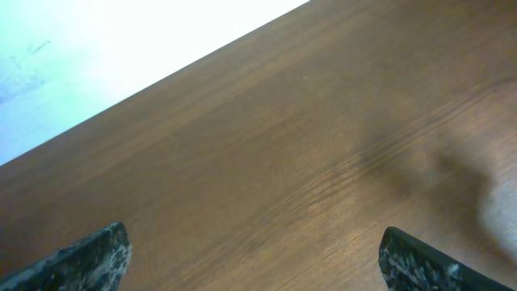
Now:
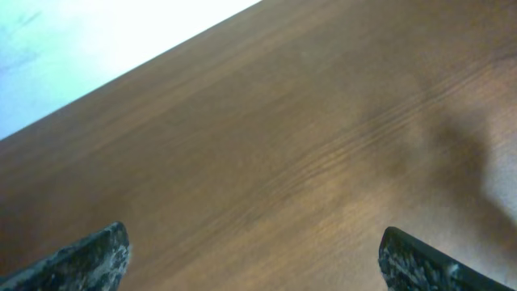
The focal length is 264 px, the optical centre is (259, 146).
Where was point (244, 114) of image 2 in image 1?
[246, 138]
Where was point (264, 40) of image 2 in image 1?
[266, 63]
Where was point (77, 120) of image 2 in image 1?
[81, 144]
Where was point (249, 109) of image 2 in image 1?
[251, 133]
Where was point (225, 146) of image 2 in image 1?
[228, 171]
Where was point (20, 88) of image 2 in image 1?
[26, 113]
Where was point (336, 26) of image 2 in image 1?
[337, 50]
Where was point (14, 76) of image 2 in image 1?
[21, 102]
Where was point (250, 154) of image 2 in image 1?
[252, 179]
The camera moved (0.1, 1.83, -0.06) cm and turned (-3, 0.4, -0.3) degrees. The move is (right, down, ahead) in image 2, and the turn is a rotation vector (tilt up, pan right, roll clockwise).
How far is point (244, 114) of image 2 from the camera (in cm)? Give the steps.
Match in image 1: (246, 138)
Lens distortion: small
Without the rotation = (246, 138) rotated by (3, -0.4, 0.3) degrees = (244, 124)
Disparity in y = 124 - 114 = 10 px
Pixels from centre = 124 - 146 = -22 px
Depth = (focal length * move down - pixels from centre * move ahead) / disparity = (264 * 1.83 - (-22) * (-0.06)) / 10 = (483.12 - 1.32) / 10 = 481.8 / 10 = 48.2 cm
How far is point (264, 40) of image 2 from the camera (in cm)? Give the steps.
Match in image 1: (266, 63)
Lens distortion: small
Without the rotation = (266, 63) rotated by (3, -0.4, 0.3) degrees = (265, 48)
Disparity in y = 48 - 40 = 8 px, too small to triangulate
Depth by eye ~ 55.4 cm
